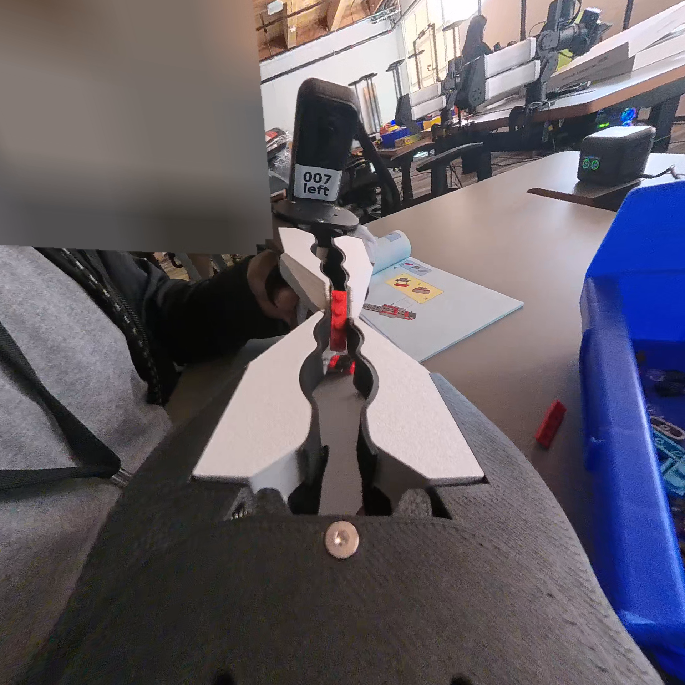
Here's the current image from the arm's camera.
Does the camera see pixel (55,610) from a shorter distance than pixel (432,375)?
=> no
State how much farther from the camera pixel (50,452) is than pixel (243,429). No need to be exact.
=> approximately 9 cm
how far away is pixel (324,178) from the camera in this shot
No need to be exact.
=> approximately 25 cm
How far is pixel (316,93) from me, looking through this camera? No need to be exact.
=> approximately 19 cm
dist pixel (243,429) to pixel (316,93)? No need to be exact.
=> approximately 23 cm
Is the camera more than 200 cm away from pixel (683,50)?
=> no
